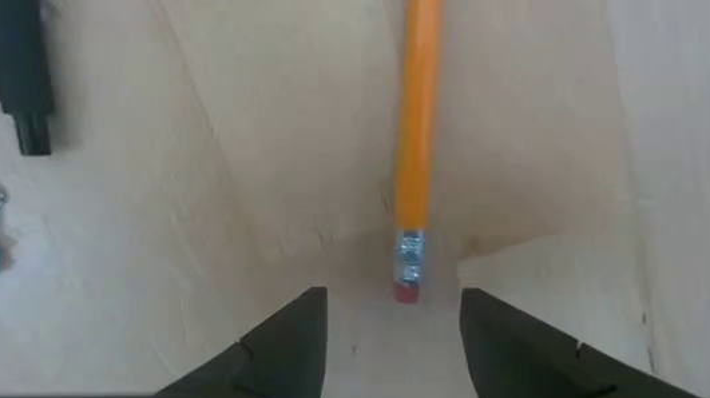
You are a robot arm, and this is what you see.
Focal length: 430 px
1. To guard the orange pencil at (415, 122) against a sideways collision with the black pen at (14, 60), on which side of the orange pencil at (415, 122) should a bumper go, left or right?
left
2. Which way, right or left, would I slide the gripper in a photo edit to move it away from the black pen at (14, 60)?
right
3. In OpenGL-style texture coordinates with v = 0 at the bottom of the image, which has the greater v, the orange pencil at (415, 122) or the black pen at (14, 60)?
the black pen
